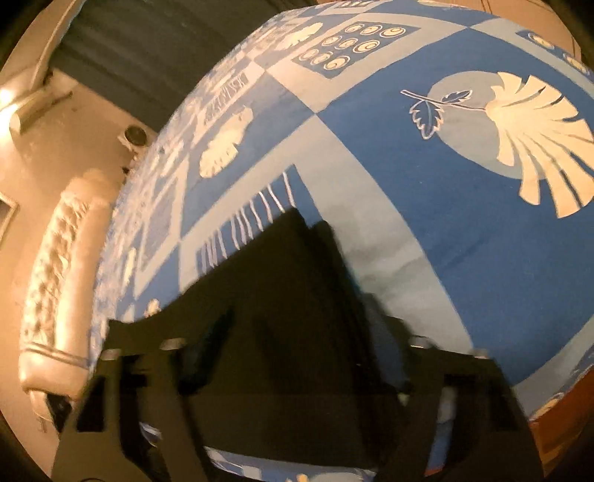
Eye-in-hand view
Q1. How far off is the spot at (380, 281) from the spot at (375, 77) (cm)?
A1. 19

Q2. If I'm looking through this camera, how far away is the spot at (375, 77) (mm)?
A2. 169

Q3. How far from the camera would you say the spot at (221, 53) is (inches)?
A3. 76

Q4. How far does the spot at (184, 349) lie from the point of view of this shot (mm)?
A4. 75

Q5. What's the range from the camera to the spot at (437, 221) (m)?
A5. 0.10

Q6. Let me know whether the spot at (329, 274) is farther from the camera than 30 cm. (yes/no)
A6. No

